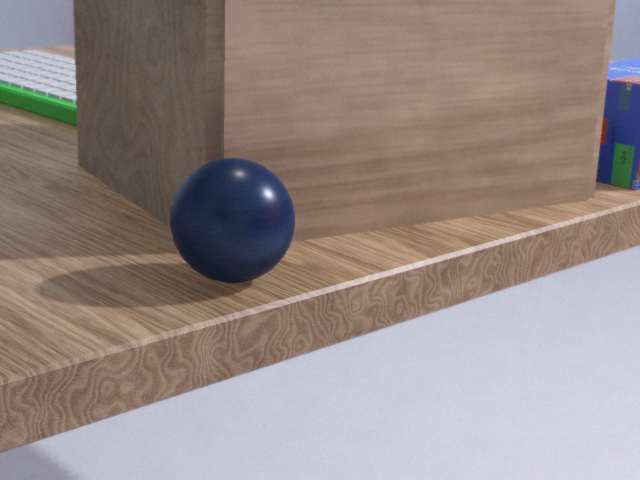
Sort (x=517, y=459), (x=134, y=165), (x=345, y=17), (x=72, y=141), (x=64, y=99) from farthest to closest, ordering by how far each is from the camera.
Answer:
(x=517, y=459)
(x=64, y=99)
(x=72, y=141)
(x=134, y=165)
(x=345, y=17)

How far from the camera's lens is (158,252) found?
1.798 feet

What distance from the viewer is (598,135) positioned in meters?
0.67

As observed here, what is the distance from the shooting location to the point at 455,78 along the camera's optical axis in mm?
596

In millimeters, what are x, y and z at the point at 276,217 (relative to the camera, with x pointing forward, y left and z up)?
(486, 19, 10)

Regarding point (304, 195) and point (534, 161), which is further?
point (534, 161)

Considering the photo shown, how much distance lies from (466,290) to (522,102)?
120 mm

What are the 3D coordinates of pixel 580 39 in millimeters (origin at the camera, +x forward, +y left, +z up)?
(633, -148, 114)

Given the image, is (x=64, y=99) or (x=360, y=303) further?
(x=64, y=99)

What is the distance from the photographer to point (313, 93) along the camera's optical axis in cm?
55.4

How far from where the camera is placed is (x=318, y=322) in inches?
19.98

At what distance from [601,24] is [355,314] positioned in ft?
0.80

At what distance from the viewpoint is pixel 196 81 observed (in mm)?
535

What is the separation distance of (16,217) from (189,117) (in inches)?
4.73

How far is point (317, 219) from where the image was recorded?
1.890 feet

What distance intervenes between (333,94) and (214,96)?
6.4cm

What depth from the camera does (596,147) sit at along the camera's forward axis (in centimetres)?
66.8

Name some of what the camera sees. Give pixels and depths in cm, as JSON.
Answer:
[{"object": "ball", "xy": [232, 220], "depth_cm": 47.7}]
